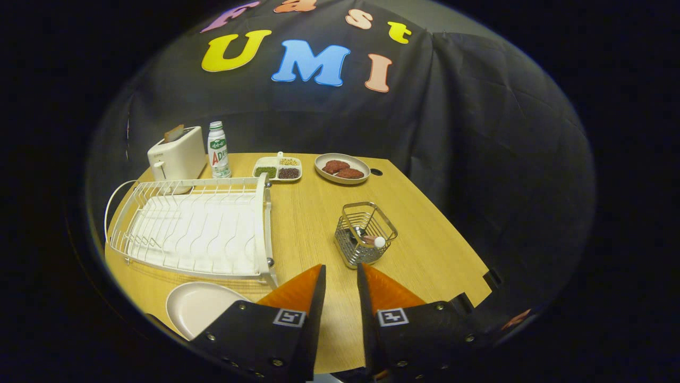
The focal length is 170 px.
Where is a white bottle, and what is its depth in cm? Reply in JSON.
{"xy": [218, 161], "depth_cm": 37.2}
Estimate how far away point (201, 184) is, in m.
0.306
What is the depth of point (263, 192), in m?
0.227
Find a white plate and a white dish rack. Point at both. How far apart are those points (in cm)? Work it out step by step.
White plate: at (355, 163), depth ≈ 66.5 cm
White dish rack: at (197, 232), depth ≈ 25.7 cm
Gap in the image plane ≈ 41.9 cm
Depth gap = 66.5 − 25.7 = 40.8 cm
Distance = √(gap in the image plane² + depth gap²) = √(41.9² + 40.8²) = 58.5 cm
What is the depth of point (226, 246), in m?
0.260
